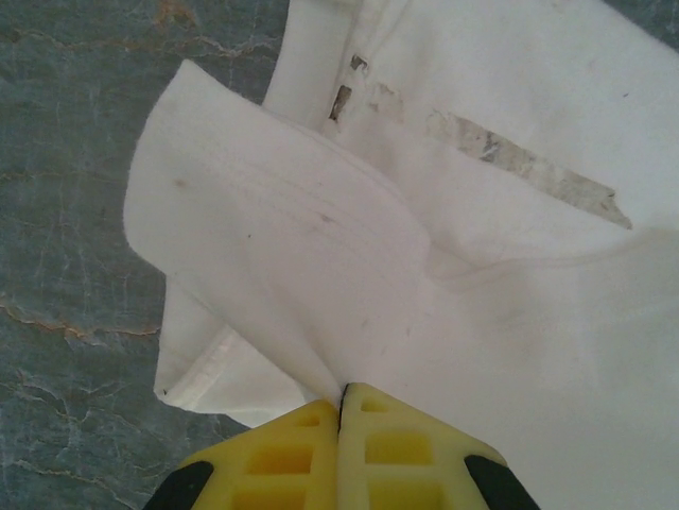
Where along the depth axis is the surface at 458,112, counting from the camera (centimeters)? ~16.2 centimeters
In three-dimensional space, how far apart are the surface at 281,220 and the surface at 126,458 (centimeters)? ~16.6 centimeters
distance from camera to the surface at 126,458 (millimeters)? ~198 millimeters
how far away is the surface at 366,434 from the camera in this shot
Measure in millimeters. ~71 millimeters
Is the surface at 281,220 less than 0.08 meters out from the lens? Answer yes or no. no
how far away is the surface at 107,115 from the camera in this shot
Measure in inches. ~7.1 inches
